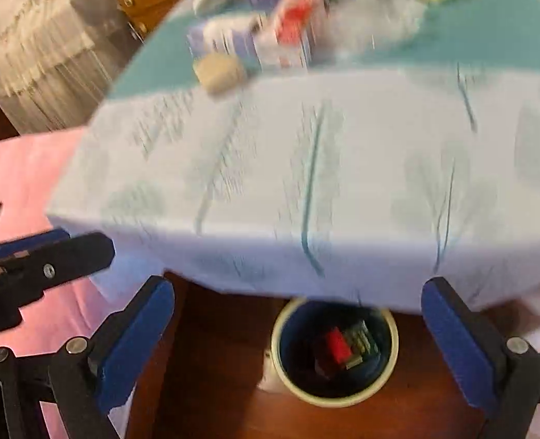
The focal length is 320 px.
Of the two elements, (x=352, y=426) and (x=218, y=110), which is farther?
(x=352, y=426)

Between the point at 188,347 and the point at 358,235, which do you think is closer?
the point at 358,235

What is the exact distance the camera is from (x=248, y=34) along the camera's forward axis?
12.82 inches

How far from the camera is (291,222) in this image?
0.25m

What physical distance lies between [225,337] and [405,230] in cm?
84.7

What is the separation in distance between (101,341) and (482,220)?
24.0cm

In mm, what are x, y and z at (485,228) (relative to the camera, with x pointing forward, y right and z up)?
(194, 156, -11)

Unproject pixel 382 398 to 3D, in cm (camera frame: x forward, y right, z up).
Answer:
(73.4, 29.4, -50.3)

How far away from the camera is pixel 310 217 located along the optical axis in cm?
24.7

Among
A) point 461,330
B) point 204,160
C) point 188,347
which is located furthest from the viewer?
point 188,347

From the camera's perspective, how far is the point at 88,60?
1.25 metres

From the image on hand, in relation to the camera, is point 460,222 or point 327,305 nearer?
point 460,222

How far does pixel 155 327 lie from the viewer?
0.10 meters

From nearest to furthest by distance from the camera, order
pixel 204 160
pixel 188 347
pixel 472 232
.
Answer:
pixel 472 232 < pixel 204 160 < pixel 188 347

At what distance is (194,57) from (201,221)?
0.28 meters

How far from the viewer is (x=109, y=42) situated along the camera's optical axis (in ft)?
3.88

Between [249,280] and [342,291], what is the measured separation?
0.10 m

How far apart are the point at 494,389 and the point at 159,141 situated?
36.6 cm

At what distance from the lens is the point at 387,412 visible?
2.330 ft

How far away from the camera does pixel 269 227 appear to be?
0.835 feet

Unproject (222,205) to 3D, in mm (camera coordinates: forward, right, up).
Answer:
(278, -42, 12)

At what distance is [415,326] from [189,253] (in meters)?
0.73

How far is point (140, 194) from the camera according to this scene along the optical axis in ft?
1.03
